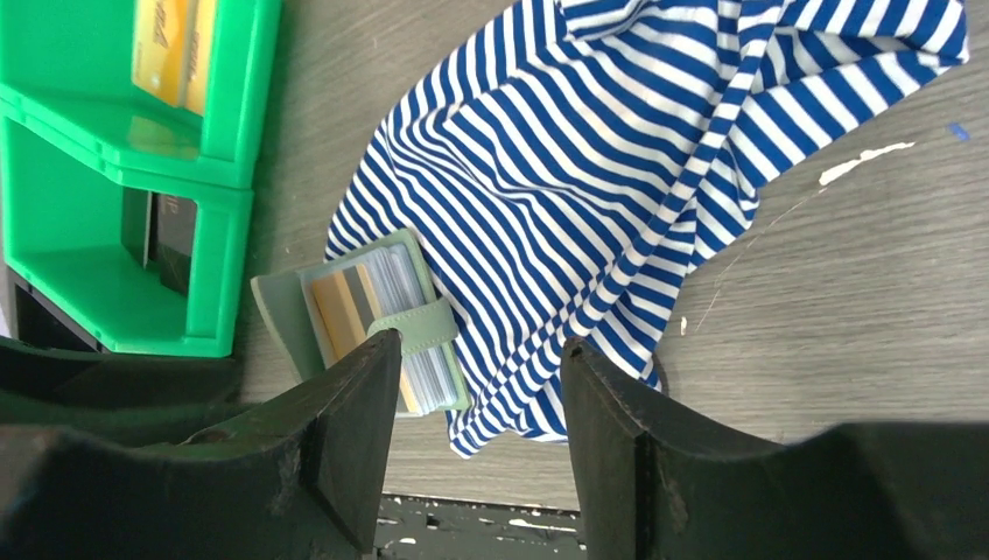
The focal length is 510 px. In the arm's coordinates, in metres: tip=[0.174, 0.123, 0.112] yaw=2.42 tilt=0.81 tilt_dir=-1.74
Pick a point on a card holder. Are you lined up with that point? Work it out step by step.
Card holder: pixel (423, 323)
Spot straight below the gripper: (574, 292)
Offset right in the image ≈ -0.077 m
Offset up in the image ≈ -0.024 m
Image right, in the arm's axes = (cos(yaw), sin(yaw)) = (cos(2.42), sin(2.42)) = (-0.751, 0.661)
Image up, in the arm's axes = (-sin(yaw), cos(yaw)) = (-0.661, -0.751)
Move = offset right · image right + offset up · image up = -0.077 · (-0.751, 0.661) + (-0.024) · (-0.661, -0.751) = (0.074, -0.033) m
New position = tip + move = (0.174, 0.123) + (0.074, -0.033) = (0.248, 0.090) m
Distance to move = √(0.074² + (-0.033)²) = 0.081 m
Lined up (within 0.02 m)? 0.081 ≥ 0.02, so no
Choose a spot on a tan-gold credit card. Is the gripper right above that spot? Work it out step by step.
Tan-gold credit card: pixel (166, 40)
Spot straight below the gripper: (574, 292)
Offset right in the image ≈ -0.286 m
Offset up in the image ≈ 0.140 m
Image right, in the arm's axes = (cos(yaw), sin(yaw)) = (cos(2.42), sin(2.42)) = (-0.751, 0.661)
Image up, in the arm's axes = (-sin(yaw), cos(yaw)) = (-0.661, -0.751)
Move = offset right · image right + offset up · image up = -0.286 · (-0.751, 0.661) + 0.140 · (-0.661, -0.751) = (0.122, -0.294) m
New position = tip + move = (0.174, 0.123) + (0.122, -0.294) = (0.296, -0.171) m
Distance to move = √(0.122² + (-0.294)²) = 0.318 m
Lined up (within 0.02 m)? 0.318 ≥ 0.02, so no
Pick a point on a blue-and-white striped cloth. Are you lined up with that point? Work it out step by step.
Blue-and-white striped cloth: pixel (579, 152)
Spot straight below the gripper: (574, 292)
Offset right in the image ≈ 0.001 m
Offset up in the image ≈ 0.059 m
Image right, in the arm's axes = (cos(yaw), sin(yaw)) = (cos(2.42), sin(2.42)) = (-0.751, 0.661)
Image up, in the arm's axes = (-sin(yaw), cos(yaw)) = (-0.661, -0.751)
Move = offset right · image right + offset up · image up = 0.001 · (-0.751, 0.661) + 0.059 · (-0.661, -0.751) = (-0.040, -0.044) m
New position = tip + move = (0.174, 0.123) + (-0.040, -0.044) = (0.134, 0.079) m
Distance to move = √((-0.040)² + (-0.044)²) = 0.059 m
Lined up (within 0.02 m)? 0.059 ≥ 0.02, so no
